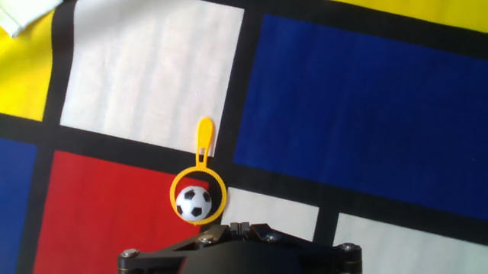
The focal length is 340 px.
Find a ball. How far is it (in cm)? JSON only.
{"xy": [194, 200], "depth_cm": 33.2}
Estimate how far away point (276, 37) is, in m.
0.358
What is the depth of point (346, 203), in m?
0.358
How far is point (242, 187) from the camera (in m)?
0.363
